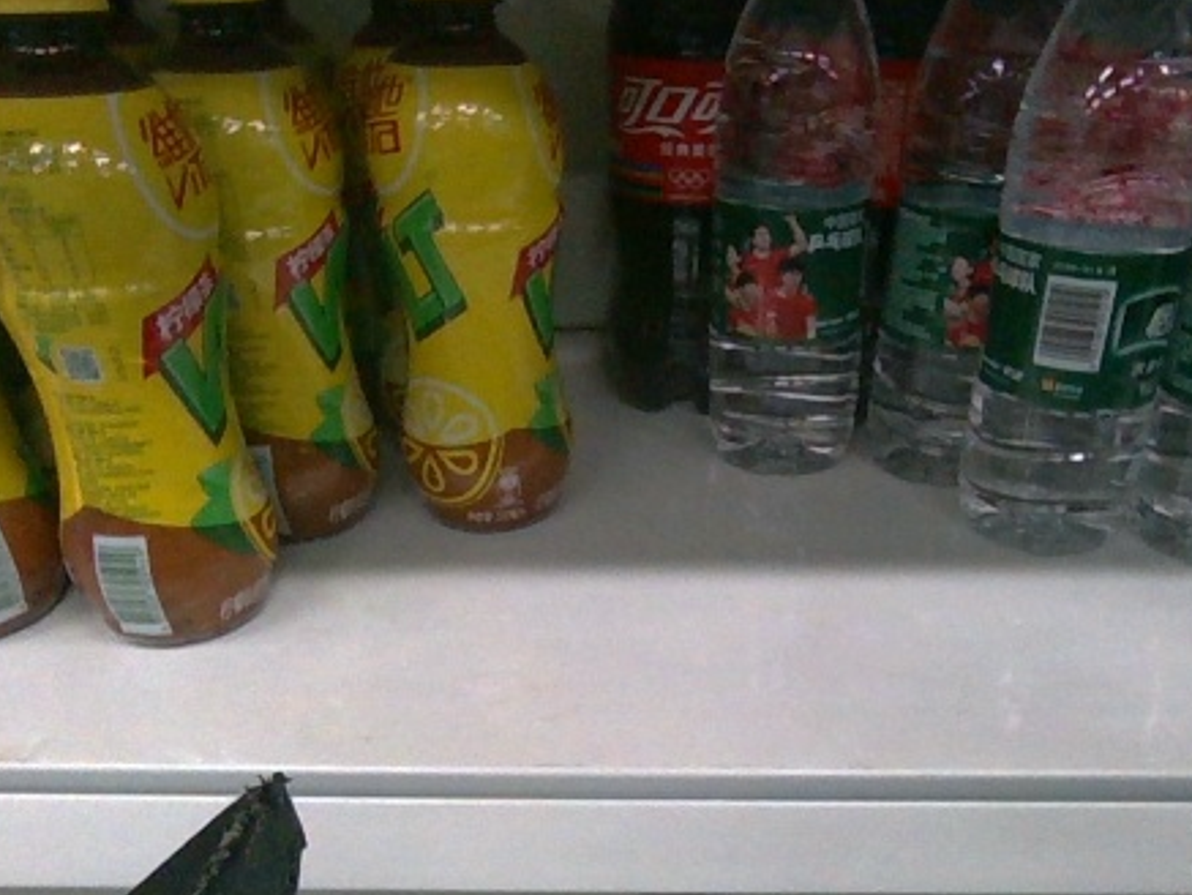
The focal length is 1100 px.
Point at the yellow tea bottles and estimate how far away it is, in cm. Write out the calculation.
Position in the image: (129, 312)
Edges: (4, 318), (218, 255)
Apparent size = sqrt((218 - 4)^2 + (318 - 255)^2) = 223 px
True size ≈ 6.1 cm
Distance from the camera = focal length * true size / apparent size = 1100 * 6.1 / 223 = 30.1 cm
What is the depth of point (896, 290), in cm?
44.5
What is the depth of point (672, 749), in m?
0.32
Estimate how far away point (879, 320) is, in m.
0.46
